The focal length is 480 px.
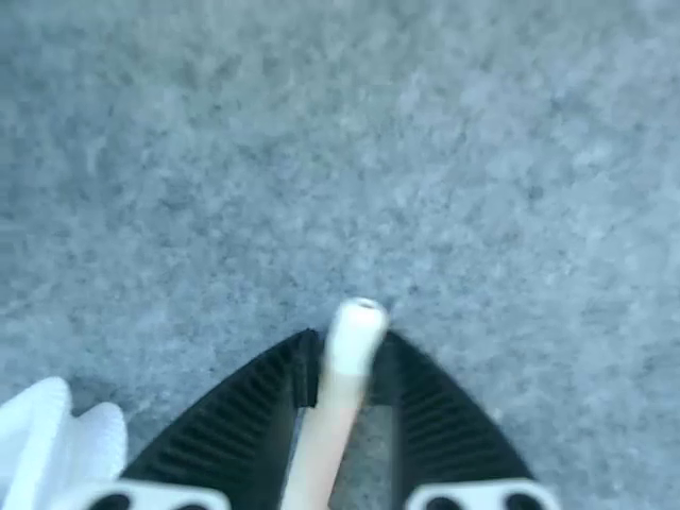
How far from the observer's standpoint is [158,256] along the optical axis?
11.7 cm

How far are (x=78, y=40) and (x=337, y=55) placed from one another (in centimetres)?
5.6

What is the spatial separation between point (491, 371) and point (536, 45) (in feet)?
0.242

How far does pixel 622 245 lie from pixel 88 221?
123 mm

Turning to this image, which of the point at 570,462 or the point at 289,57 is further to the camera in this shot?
the point at 570,462

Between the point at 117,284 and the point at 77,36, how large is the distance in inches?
2.24

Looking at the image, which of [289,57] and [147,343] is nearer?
[289,57]

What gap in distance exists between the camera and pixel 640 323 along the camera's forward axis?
110mm

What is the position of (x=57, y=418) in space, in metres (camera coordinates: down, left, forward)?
(0.040, 0.072, 0.117)

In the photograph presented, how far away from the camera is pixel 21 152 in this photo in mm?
112

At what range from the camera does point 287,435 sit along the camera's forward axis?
0.351 ft

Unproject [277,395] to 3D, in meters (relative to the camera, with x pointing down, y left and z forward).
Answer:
(0.030, 0.016, 0.102)

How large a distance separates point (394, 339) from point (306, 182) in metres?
0.042

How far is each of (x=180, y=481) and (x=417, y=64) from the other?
88mm

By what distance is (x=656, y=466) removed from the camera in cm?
12.2

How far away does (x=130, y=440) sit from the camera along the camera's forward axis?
0.450 ft

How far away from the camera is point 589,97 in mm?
96

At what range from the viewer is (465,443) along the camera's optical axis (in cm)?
8.9

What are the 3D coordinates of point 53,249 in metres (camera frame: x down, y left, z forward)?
(-0.002, 0.074, 0.119)

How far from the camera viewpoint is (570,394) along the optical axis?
0.387 feet
